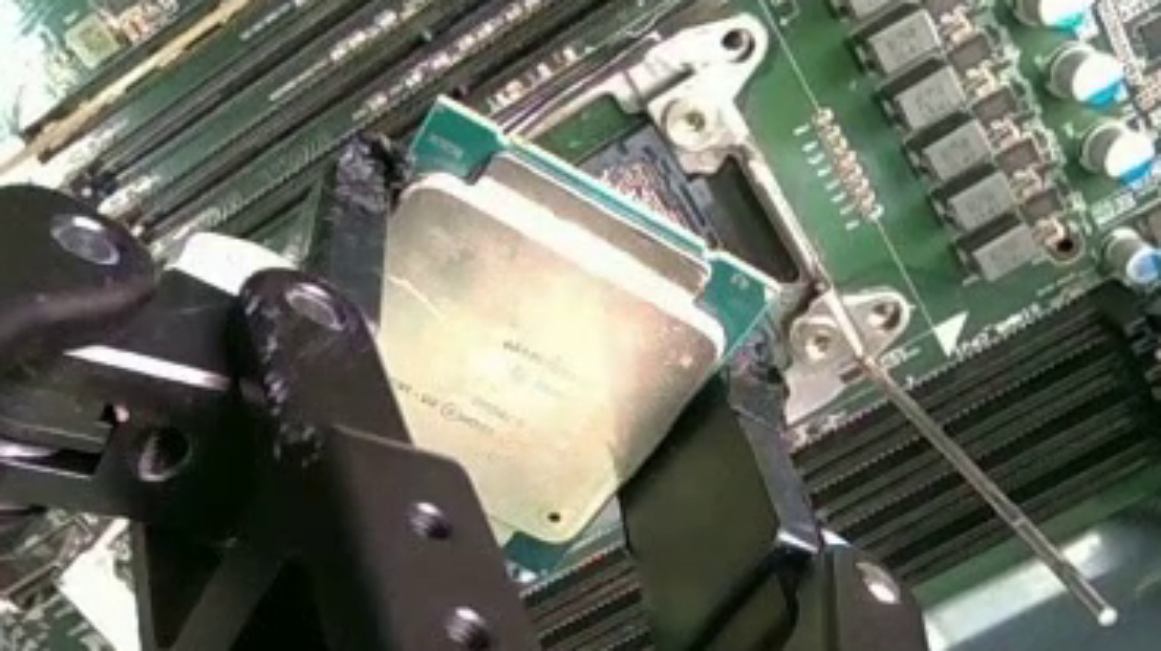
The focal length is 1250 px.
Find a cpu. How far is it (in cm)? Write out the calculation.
Pixel: (549, 382)
Edges: (406, 167), (660, 438)
Size in the image = √((660 - 406)² + (438 - 167)²) = 371 px
Real size ≈ 4.3 cm
Depth = focal length × real size / size in the image = 1250 × 4.3 / 371 = 14.5 cm
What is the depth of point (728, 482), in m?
0.136
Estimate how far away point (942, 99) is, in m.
0.196
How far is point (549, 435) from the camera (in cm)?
14.6
